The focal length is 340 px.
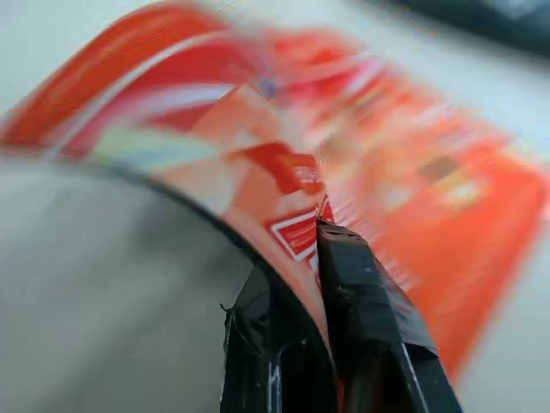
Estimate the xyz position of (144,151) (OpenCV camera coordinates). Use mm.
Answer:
(-21, -9, 57)

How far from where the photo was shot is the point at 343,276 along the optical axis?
6.1 cm

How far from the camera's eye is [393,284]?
6.3 centimetres

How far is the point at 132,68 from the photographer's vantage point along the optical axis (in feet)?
0.20

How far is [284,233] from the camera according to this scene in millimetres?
61

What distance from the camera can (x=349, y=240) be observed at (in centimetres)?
7.0

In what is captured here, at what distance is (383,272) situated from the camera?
0.212 ft

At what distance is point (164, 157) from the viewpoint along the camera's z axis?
0.06 metres

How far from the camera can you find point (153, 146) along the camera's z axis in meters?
0.06

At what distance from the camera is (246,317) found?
6.2 cm
